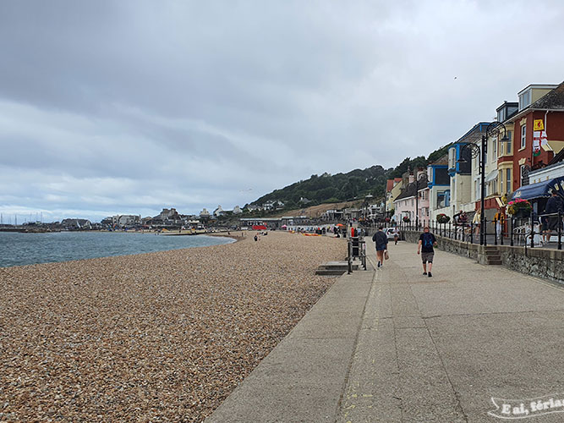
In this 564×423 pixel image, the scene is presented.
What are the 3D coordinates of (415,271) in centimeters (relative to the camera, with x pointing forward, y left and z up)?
(1550, -471, -213)

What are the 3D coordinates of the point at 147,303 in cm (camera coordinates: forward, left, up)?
(1303, 385, -264)

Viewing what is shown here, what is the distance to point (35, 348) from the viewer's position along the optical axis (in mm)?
8451

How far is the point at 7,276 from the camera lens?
20892 mm

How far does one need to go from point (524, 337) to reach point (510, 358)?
3.22 ft

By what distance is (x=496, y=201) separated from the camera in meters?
28.7

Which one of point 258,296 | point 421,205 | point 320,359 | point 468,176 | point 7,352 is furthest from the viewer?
point 421,205

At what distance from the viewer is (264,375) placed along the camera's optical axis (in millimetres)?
5283

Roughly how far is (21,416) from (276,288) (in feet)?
32.5

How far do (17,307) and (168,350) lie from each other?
7049 millimetres

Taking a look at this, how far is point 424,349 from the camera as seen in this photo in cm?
555

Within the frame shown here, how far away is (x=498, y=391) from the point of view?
4.11 m

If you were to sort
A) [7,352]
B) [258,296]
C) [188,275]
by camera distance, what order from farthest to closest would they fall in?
[188,275] > [258,296] > [7,352]

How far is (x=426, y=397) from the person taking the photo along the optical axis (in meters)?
4.09

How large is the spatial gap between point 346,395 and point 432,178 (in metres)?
49.1

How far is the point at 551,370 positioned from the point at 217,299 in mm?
10103

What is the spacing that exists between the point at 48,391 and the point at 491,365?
5743mm

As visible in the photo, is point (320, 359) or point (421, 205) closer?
point (320, 359)

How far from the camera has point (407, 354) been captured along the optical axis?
540 cm

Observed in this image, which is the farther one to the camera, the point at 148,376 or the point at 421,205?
the point at 421,205

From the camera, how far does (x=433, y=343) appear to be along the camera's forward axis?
5800 mm

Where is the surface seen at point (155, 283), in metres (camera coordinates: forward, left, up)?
(17.35, 4.83, -2.77)

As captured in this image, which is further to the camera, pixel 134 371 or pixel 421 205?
pixel 421 205
